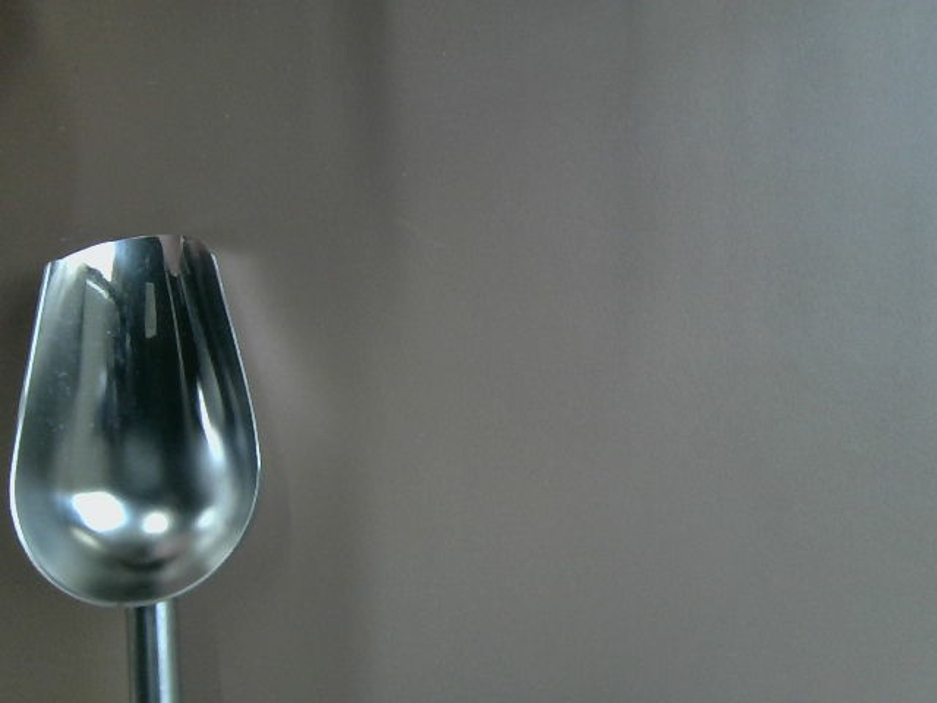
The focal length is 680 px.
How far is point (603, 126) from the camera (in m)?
0.29
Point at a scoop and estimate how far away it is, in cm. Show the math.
Pixel: (135, 475)
Edge pixels: (118, 604), (165, 236)
Apparent size = √((165 − 118)² + (604 − 236)²) = 371 px
True size ≈ 14.9 cm
Distance = focal length × true size ÷ apparent size = 680 × 14.9 ÷ 371 = 27.3 cm
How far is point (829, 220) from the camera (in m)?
0.29
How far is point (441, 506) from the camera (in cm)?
30.2
